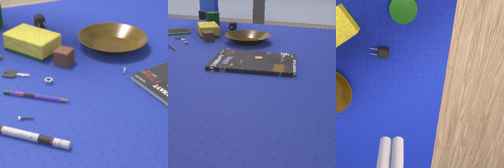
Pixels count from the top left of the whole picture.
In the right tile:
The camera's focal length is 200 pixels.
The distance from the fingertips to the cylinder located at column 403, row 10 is 0.292 m.
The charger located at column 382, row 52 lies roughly 0.324 m from the fingertips.
